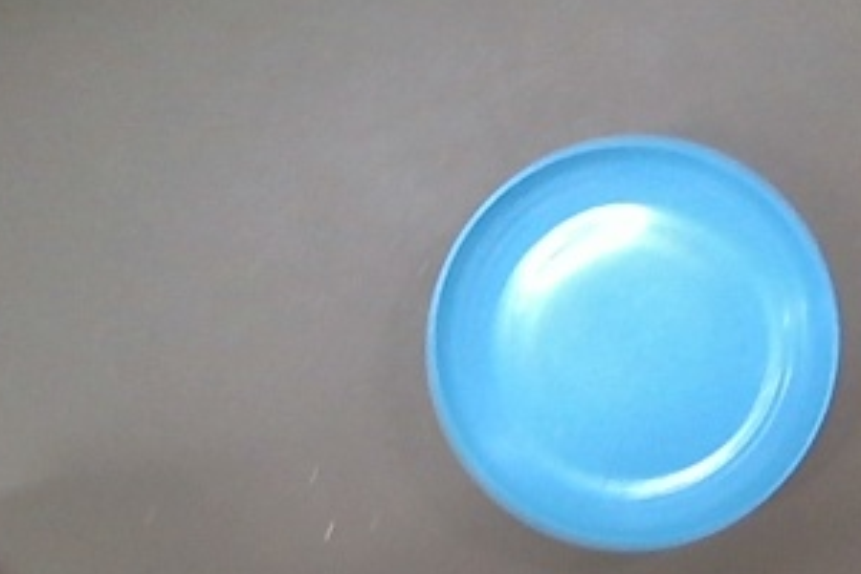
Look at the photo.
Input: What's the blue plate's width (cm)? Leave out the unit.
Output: 20.0
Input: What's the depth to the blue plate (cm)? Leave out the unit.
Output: 55.2
